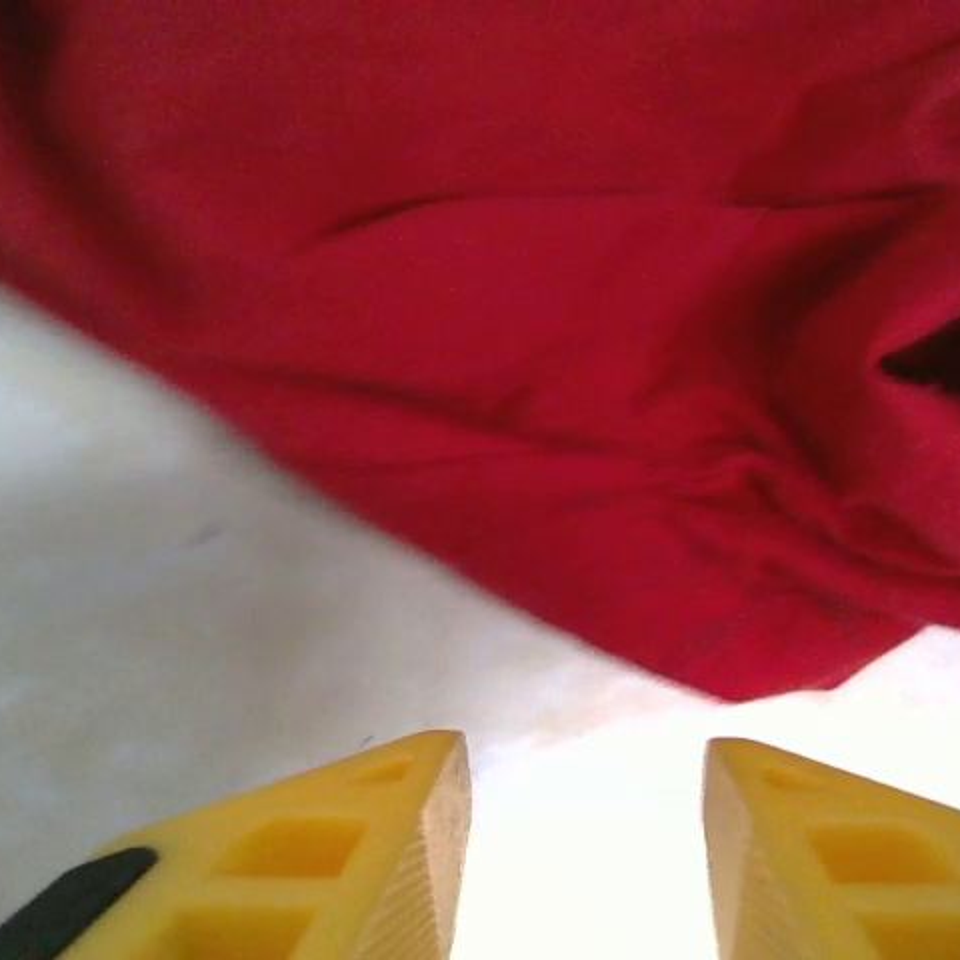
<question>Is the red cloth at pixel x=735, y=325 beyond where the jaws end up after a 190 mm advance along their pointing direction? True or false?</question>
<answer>false</answer>
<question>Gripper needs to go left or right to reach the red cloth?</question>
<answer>right</answer>
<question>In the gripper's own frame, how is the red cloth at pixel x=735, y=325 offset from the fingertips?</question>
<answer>30 mm to the right, 31 mm up and 91 mm forward</answer>
